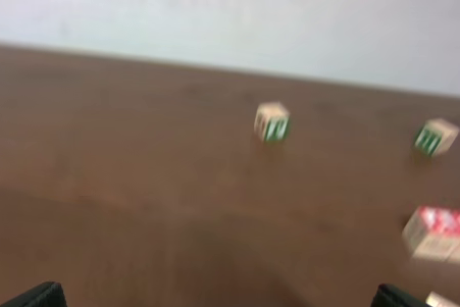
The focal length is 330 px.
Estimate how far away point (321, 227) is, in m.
0.301
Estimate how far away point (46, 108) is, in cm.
41.8
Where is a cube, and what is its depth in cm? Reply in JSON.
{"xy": [272, 116], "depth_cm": 38.9}
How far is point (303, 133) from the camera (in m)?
0.426
